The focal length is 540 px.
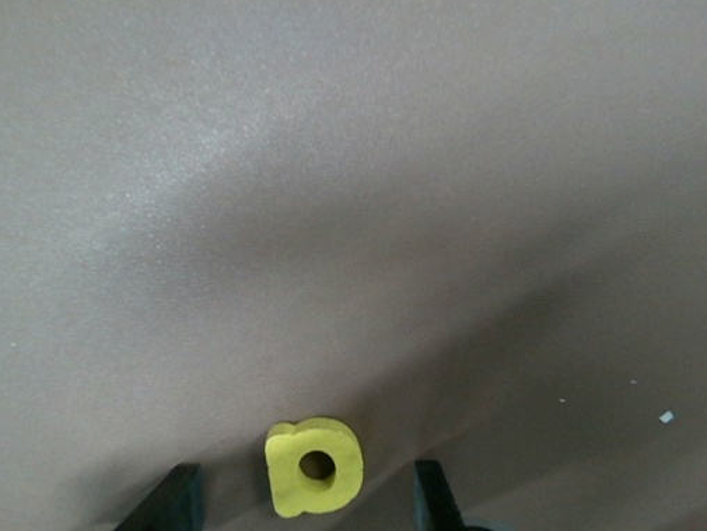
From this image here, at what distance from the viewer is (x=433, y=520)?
0.400 feet

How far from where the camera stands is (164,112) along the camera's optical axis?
13.8cm

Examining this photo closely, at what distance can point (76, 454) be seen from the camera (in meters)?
0.145

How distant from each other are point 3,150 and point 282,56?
7.5 cm

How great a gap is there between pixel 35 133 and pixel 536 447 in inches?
6.29

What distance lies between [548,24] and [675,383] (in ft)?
0.348

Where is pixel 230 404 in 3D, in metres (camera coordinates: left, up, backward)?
(0.034, -0.038, -0.147)

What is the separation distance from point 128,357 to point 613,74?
150mm

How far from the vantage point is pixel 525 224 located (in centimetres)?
14.8

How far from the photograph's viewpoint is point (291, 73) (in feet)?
0.458

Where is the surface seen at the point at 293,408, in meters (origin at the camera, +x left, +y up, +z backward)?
(0.017, -0.039, -0.148)

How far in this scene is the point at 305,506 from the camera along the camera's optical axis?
145 millimetres

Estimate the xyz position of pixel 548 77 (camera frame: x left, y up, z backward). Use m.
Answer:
(-0.051, 0.049, -0.145)

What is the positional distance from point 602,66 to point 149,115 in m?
0.119

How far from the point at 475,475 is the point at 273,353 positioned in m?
0.068

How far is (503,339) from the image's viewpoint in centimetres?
15.1

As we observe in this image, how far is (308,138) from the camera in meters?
0.141

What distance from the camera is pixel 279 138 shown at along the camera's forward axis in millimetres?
141
